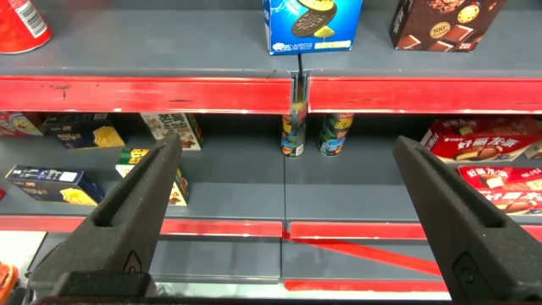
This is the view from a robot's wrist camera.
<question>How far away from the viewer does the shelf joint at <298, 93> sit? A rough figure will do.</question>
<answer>33 centimetres.</answer>
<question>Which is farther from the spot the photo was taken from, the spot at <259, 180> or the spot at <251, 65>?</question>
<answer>The spot at <259, 180>.</answer>
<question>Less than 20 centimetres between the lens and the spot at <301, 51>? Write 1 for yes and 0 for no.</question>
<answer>0</answer>
